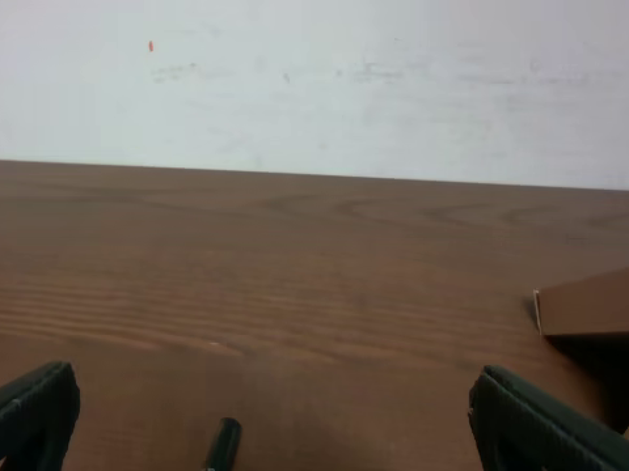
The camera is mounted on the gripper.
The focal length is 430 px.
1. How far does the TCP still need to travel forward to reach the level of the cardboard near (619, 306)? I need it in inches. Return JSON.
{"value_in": 5.7}
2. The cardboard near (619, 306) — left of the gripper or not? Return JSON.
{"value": false}
